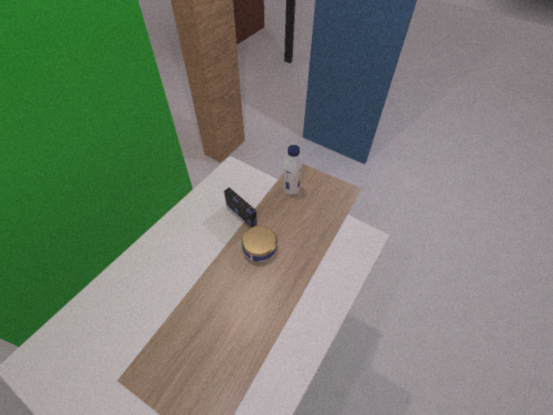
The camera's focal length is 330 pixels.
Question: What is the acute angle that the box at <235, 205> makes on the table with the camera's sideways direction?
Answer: 46 deg

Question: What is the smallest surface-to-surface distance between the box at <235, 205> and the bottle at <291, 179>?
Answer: 12.8 centimetres

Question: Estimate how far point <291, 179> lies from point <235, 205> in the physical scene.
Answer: 16.1 centimetres

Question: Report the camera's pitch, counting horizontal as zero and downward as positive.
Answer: 52 deg

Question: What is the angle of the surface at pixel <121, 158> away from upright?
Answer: 0 deg

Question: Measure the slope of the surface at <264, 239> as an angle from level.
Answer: 0 deg

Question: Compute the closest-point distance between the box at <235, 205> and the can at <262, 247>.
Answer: 1.8 centimetres

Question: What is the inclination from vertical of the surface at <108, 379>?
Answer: 90 deg

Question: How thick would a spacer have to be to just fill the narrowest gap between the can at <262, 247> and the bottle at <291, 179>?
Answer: 14.4 centimetres

